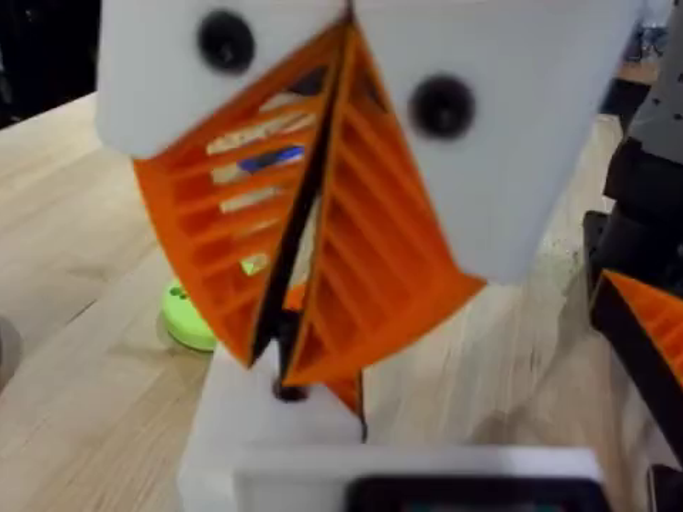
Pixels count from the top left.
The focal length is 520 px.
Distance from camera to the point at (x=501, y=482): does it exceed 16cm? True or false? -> False
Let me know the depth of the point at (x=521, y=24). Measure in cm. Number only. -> 9.4
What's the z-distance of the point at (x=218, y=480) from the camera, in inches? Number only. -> 4.3
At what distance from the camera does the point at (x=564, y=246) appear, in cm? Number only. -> 52.2
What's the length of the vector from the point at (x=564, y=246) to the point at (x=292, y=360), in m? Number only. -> 0.448
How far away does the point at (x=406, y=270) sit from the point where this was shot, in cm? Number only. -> 12.7
